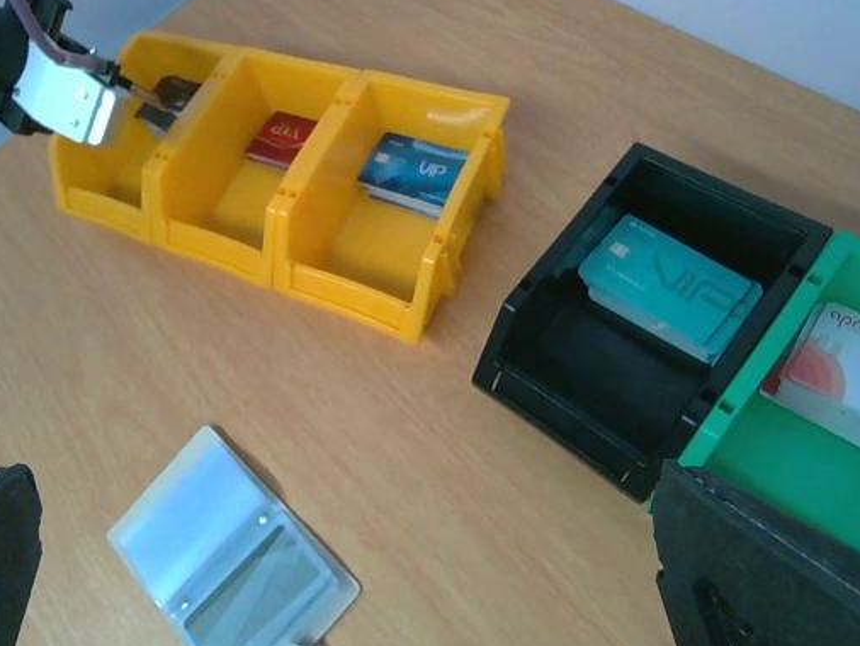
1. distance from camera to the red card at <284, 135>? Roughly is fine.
59 cm.
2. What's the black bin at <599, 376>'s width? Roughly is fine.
12 cm.
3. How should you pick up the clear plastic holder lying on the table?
Grip it gently by its edges so the thin plastic doesn't bend or crack.
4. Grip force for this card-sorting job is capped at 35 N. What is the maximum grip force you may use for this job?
35 N
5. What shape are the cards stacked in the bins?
They are flat rectangles with rounded corners.
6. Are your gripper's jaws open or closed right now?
My gripper is open, with its two jaws far apart.
